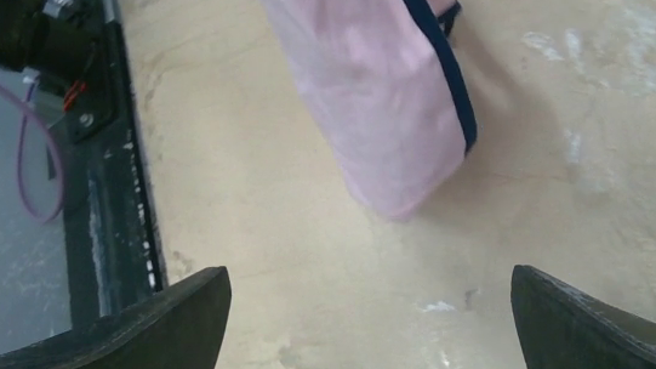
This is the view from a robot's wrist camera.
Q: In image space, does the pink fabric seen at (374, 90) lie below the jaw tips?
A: no
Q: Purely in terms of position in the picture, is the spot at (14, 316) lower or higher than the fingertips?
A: lower
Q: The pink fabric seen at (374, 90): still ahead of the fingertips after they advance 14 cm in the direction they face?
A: no
